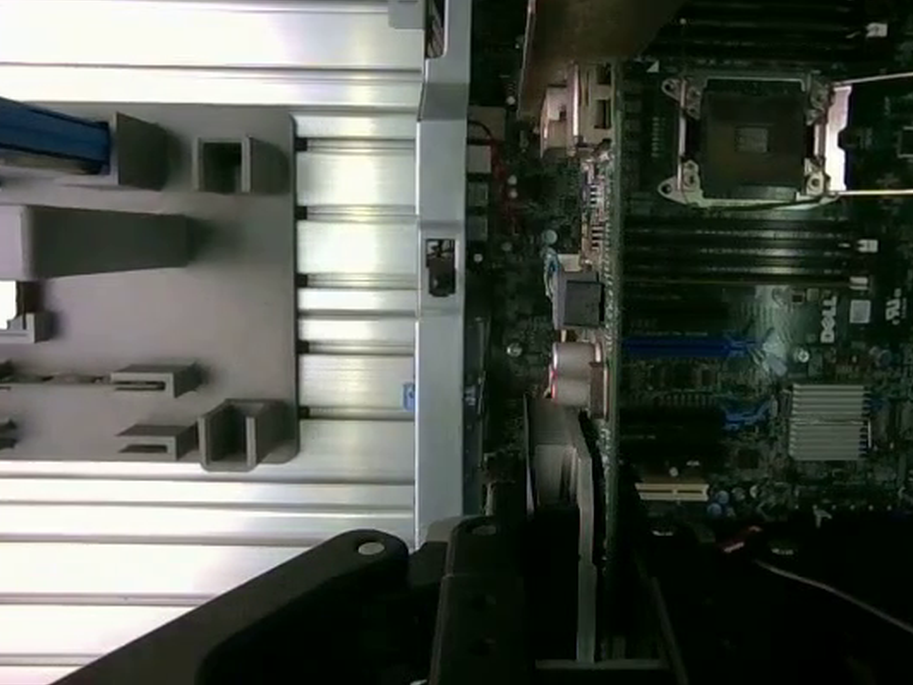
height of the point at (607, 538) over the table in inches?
Its height is 11.1 inches.
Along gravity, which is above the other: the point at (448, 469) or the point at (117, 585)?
The point at (448, 469) is higher.
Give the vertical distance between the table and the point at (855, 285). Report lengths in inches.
Its height is 0.9 inches.
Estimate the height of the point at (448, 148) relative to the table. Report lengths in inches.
It's 6.5 inches up.
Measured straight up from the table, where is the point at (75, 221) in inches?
Its height is 4.5 inches.
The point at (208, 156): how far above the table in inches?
It's 1.5 inches up.
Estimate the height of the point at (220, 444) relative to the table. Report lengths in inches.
Its height is 1.3 inches.
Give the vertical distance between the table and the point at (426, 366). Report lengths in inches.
It's 6.5 inches up.
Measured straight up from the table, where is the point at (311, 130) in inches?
Its height is 0.0 inches.
